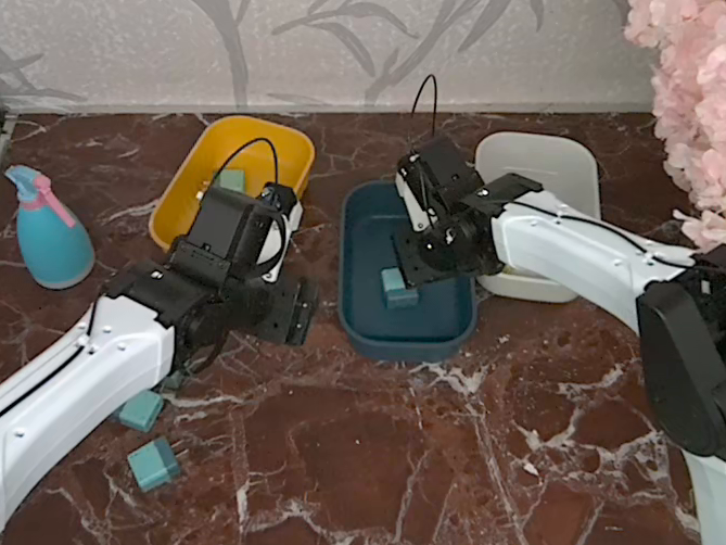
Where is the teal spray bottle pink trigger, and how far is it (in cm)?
(59, 255), 100.6 cm
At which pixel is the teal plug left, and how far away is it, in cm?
(143, 410), 90.4 cm
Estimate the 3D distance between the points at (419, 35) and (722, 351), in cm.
70.9
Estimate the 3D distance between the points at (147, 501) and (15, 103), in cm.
68.0
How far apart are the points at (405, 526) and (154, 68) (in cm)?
73.7
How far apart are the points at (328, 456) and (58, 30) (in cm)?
71.0
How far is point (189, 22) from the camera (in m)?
1.15
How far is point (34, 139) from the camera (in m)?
1.21
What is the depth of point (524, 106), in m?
1.27
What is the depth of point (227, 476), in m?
0.88
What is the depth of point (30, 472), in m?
0.48
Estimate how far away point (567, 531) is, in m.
0.84
